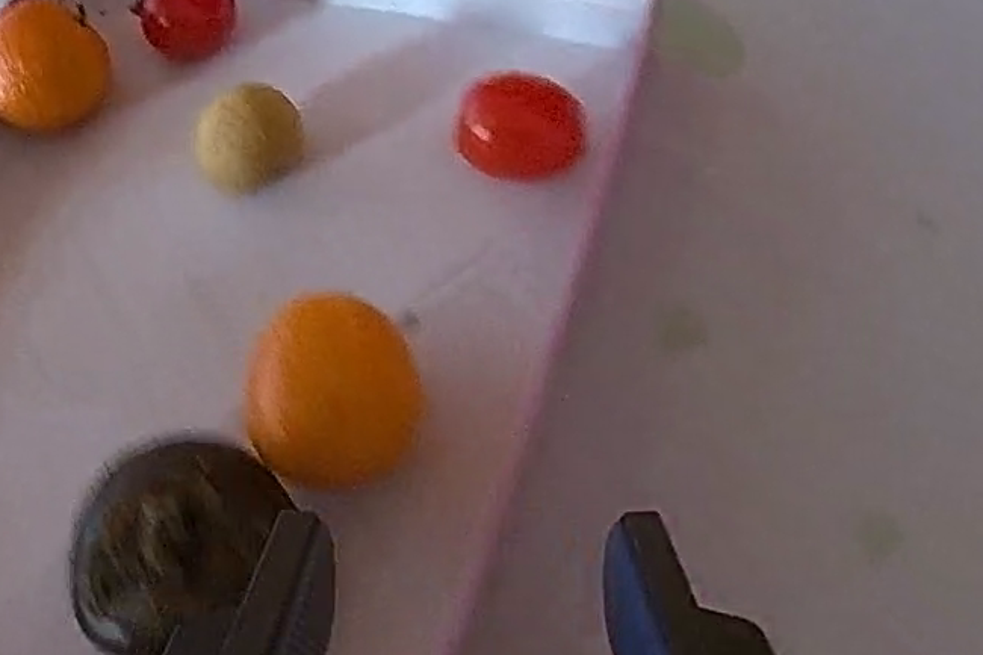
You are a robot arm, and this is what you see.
**Question:** Which way, rightward or leftward in the camera's view, must the small orange at [331, 391] be slid to knock into the tomato at [516, 124]?
**Answer:** rightward

**Question:** To help a person at the camera spot the tomato at [516, 124], should I tell them it's left or right of the small orange at [331, 391]?
**Answer:** right

